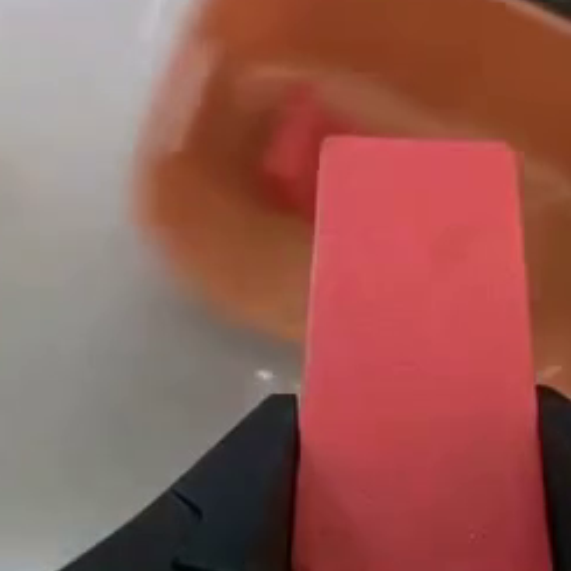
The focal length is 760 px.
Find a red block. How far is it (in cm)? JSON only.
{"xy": [420, 516], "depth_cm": 8.6}
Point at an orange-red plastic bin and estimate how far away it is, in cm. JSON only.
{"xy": [334, 15], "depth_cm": 21.1}
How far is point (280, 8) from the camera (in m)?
0.205
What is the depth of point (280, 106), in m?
0.222
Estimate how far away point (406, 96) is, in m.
0.235
